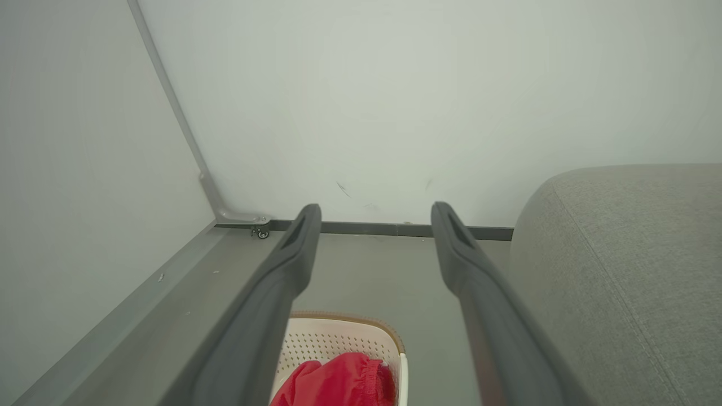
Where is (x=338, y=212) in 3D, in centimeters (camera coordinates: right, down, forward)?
(-7.6, 3.5, 92.2)

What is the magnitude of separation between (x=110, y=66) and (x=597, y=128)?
1159mm

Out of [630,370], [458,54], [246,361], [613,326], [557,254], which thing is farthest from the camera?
[458,54]

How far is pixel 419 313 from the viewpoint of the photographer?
65.9 cm

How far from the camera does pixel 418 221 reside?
2.823 ft

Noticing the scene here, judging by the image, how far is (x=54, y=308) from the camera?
0.569 m

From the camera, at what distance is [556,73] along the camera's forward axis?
0.571m

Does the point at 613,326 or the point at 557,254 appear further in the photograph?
the point at 557,254

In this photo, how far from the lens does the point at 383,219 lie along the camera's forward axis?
88.9 centimetres

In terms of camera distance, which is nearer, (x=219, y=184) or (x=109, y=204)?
(x=109, y=204)

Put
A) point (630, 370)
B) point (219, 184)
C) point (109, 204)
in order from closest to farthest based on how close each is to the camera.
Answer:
point (630, 370), point (109, 204), point (219, 184)

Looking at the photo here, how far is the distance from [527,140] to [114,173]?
1014 millimetres

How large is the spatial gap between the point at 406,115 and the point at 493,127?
20.8 centimetres

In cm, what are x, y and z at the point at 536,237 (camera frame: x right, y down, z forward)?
(27.0, 5.5, 43.4)

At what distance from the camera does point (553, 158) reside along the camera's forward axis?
0.664 metres

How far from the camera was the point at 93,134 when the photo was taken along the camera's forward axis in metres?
0.644

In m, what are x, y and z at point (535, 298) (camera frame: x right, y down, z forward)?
(0.248, 0.138, 0.401)

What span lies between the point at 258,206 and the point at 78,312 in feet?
1.752

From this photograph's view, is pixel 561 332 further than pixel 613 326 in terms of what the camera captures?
Yes

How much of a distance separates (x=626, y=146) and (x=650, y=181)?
33.5 centimetres

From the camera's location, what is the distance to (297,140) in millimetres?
821

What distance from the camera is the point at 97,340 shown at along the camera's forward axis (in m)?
0.657

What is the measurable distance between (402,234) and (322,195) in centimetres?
28.4
